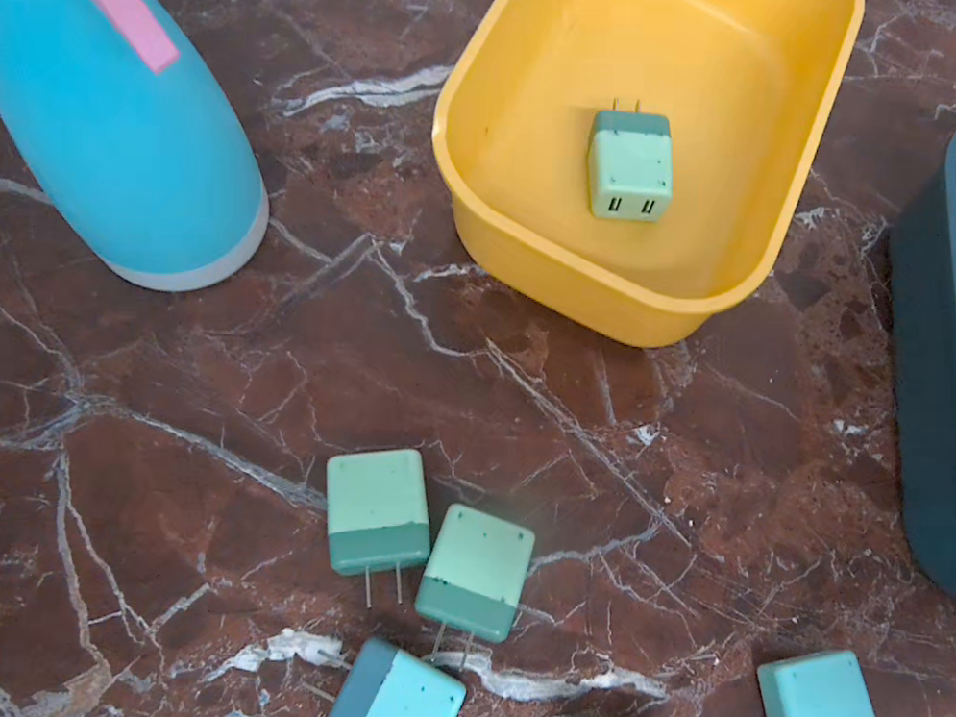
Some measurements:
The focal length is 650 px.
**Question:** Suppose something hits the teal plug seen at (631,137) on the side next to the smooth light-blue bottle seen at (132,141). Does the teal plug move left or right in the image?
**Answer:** right

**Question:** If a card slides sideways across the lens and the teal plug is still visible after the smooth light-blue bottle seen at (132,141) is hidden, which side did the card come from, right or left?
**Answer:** left

